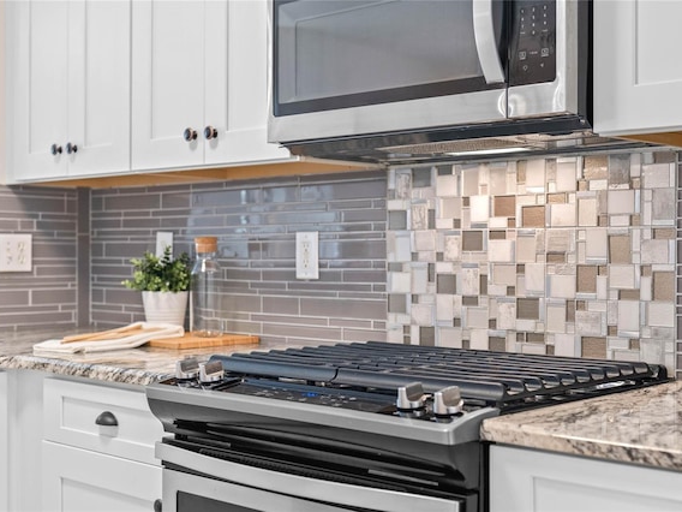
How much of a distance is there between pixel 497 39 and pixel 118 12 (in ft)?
4.46

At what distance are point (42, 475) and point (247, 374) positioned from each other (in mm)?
833

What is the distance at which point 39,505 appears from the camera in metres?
2.57

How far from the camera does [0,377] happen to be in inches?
101

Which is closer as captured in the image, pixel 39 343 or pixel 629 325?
pixel 629 325

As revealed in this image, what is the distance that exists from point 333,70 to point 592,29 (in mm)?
585

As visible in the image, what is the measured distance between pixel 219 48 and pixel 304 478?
1205 mm

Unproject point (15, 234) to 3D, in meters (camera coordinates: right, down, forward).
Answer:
(-1.07, -0.07, 3.28)

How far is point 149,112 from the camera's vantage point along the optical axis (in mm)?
2660

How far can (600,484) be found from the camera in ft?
4.61

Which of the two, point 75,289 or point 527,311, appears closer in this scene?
point 527,311

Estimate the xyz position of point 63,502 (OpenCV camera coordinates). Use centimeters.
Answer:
(-69, 61, 248)

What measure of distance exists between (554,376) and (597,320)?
1.31 ft

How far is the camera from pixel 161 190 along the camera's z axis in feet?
10.5

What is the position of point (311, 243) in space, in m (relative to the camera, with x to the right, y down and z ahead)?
(-0.08, -0.03, 2.74)

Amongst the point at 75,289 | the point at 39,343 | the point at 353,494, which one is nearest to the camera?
the point at 353,494

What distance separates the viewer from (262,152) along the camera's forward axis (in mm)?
2360

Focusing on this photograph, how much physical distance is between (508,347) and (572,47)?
0.79 meters

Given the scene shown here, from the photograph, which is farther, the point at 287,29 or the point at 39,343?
the point at 39,343

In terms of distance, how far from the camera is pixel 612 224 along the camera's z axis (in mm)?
2095

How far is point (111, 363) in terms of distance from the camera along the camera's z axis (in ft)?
7.59

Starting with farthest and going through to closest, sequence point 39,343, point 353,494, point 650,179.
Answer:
point 39,343
point 650,179
point 353,494

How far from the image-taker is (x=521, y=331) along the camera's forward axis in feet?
7.39
